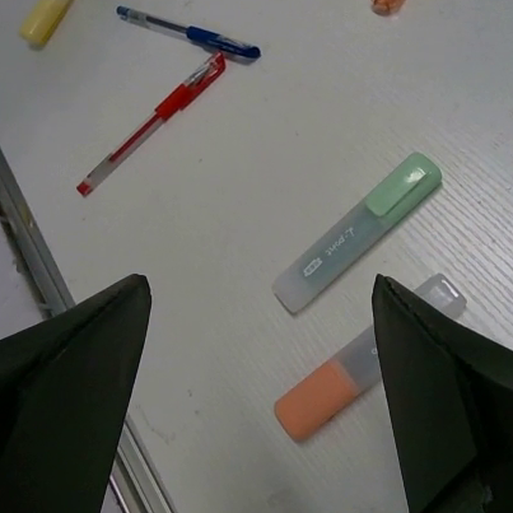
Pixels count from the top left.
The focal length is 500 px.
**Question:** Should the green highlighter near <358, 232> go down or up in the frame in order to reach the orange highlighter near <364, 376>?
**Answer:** down

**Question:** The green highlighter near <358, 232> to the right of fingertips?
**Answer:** yes

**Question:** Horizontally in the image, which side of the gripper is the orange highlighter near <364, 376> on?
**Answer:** right

